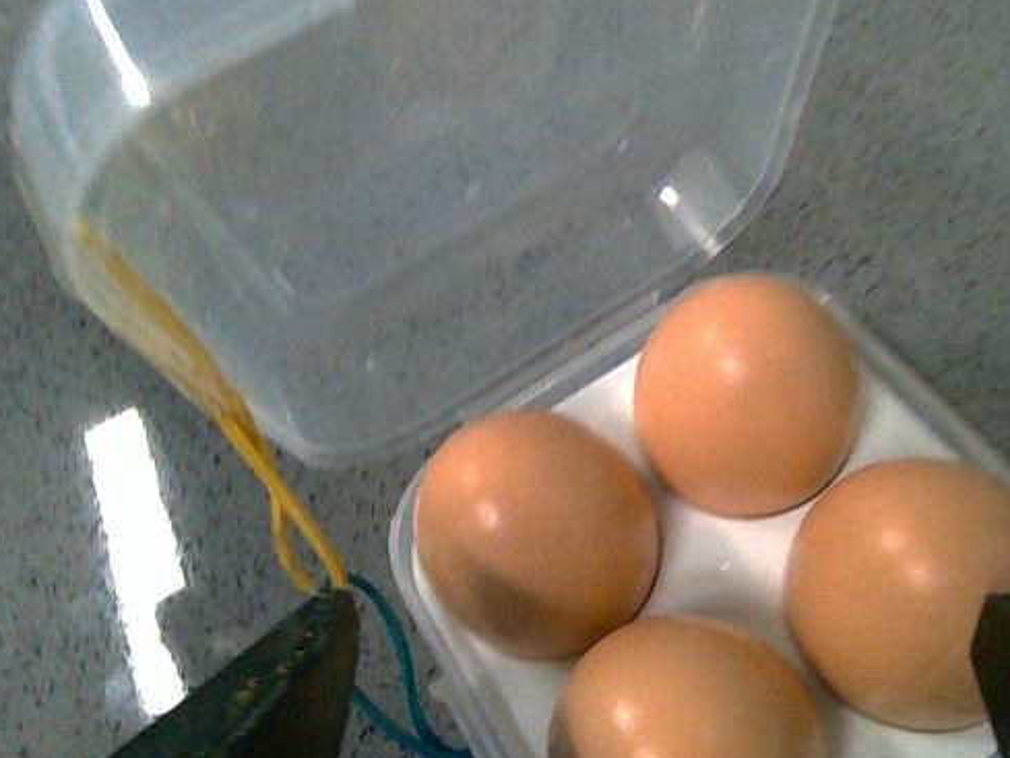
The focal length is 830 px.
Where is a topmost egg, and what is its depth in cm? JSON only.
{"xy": [746, 381], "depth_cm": 13.5}
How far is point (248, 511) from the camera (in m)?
0.206
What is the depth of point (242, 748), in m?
0.074
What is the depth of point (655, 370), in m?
0.145
